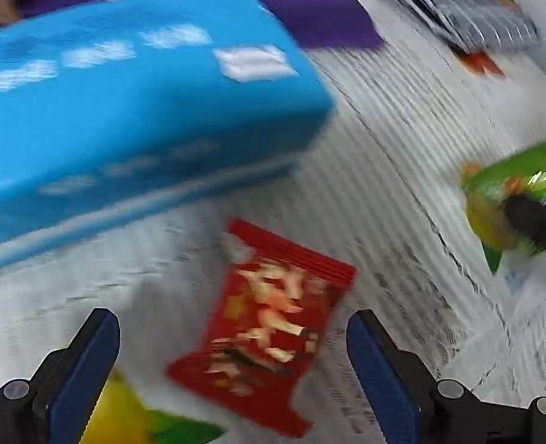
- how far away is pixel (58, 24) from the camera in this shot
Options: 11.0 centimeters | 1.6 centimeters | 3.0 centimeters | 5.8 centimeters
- 11.0 centimeters
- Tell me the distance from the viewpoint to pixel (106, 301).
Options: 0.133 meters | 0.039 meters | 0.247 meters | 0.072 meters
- 0.133 meters
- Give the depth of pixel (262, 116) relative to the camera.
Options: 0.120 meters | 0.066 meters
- 0.120 meters
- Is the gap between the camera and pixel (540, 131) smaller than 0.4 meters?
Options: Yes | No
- Yes
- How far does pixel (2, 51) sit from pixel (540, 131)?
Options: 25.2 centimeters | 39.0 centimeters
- 39.0 centimeters
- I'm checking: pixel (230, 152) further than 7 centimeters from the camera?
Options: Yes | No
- Yes
